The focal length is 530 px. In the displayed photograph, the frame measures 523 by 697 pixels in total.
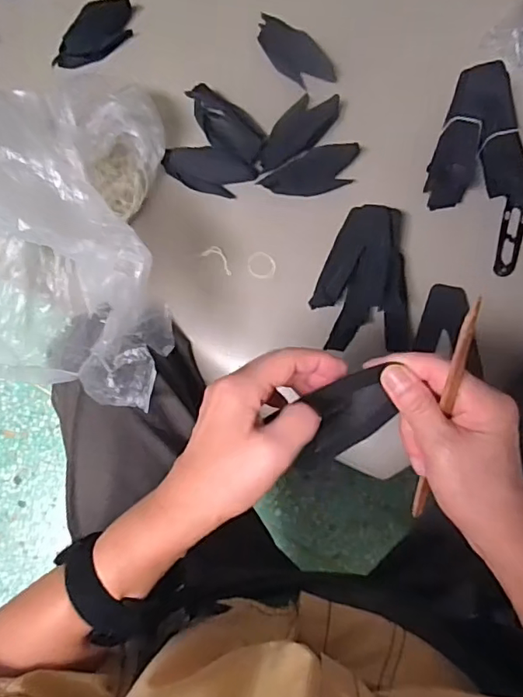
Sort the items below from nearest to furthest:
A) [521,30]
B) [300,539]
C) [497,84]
[497,84] < [521,30] < [300,539]

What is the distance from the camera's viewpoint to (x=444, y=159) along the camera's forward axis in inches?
21.59

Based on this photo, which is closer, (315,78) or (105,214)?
(105,214)

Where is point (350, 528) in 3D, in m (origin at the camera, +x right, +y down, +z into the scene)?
(0.148, 0.303, 0.885)

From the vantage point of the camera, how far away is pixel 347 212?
0.570m

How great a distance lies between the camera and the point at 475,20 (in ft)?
2.006

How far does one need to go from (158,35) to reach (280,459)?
568mm

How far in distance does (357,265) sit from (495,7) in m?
0.328

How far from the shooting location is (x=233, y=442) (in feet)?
0.977

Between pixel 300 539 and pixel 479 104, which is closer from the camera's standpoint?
pixel 479 104

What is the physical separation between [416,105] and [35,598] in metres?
0.591

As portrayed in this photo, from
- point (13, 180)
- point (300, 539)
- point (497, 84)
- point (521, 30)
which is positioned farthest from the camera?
point (300, 539)

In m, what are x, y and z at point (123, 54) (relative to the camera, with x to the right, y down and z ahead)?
(-0.163, -0.345, 0.632)

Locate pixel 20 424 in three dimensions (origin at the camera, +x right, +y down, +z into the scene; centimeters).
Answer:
(-43.6, 13.9, 92.9)

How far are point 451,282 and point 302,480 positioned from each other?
45.8 cm

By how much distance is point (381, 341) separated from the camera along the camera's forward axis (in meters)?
0.550

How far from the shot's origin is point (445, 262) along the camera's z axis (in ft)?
1.876

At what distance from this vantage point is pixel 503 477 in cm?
30.1

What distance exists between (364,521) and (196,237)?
562 millimetres

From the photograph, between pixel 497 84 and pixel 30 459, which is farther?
pixel 30 459

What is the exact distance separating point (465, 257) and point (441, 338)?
0.095 m

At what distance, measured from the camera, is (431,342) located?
1.798 ft

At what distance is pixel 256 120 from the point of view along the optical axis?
59.6 centimetres
